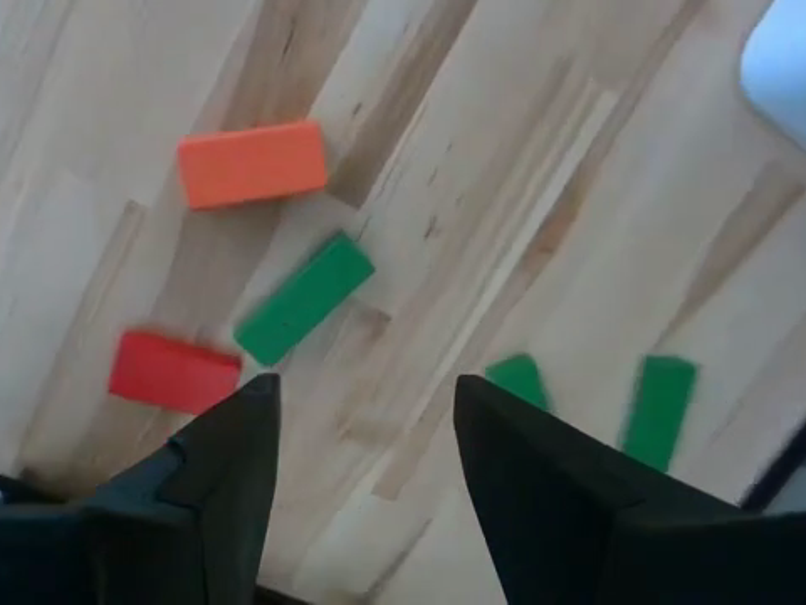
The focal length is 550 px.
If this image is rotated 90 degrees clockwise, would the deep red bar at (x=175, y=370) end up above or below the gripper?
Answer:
Above.
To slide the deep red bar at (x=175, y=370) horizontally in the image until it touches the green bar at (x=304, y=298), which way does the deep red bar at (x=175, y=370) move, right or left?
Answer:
Right.
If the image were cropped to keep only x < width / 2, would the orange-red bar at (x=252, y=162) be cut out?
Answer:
No.
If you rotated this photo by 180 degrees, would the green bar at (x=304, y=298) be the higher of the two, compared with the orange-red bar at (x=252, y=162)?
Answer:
Yes.
